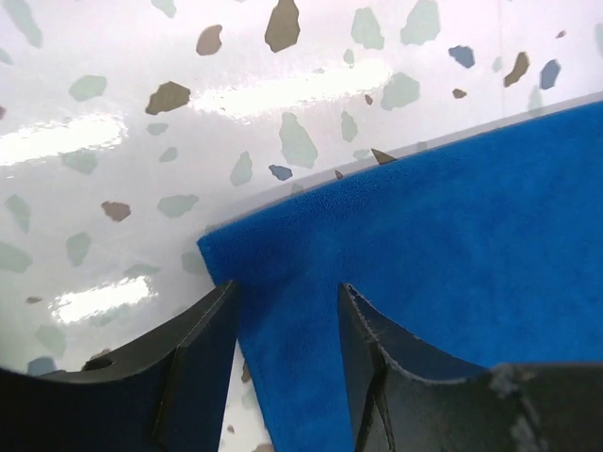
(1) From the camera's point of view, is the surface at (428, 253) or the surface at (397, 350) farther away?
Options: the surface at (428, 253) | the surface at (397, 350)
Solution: the surface at (428, 253)
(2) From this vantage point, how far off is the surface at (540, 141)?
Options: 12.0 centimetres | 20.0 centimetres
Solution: 20.0 centimetres
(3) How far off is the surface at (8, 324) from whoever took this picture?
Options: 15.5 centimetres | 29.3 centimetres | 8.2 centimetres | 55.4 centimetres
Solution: 15.5 centimetres
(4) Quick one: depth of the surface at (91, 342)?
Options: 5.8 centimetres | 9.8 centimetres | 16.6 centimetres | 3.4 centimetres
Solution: 16.6 centimetres
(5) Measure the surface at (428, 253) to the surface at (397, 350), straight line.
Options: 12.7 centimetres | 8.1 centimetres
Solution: 12.7 centimetres
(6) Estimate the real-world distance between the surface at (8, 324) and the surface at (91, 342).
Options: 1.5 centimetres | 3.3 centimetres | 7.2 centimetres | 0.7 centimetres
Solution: 3.3 centimetres
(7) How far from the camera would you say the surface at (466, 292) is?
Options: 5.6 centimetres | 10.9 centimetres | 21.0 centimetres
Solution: 21.0 centimetres
